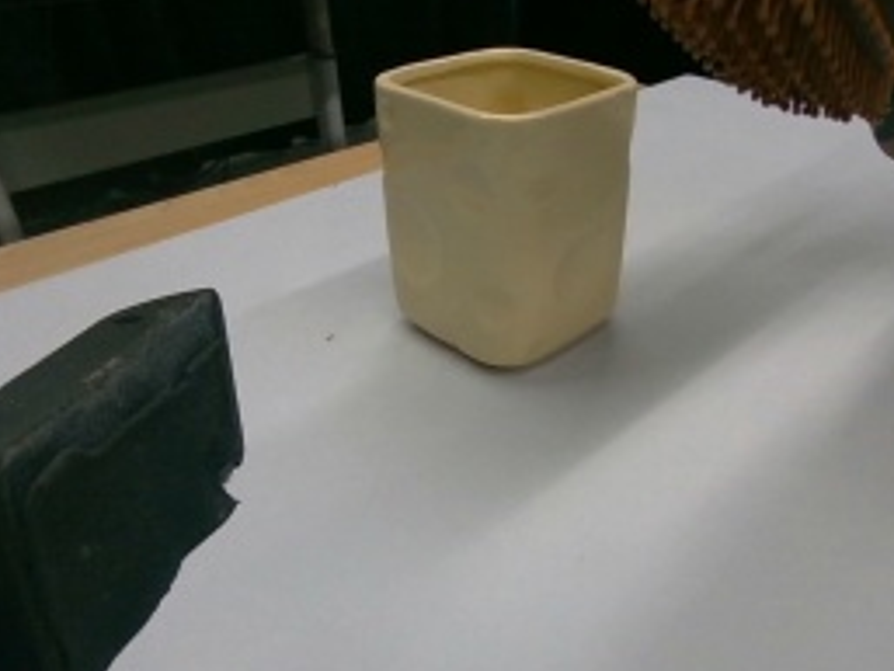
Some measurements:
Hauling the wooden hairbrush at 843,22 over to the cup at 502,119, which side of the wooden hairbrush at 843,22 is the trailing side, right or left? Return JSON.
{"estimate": "right"}
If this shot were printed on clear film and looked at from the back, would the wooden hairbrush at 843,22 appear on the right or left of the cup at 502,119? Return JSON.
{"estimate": "left"}
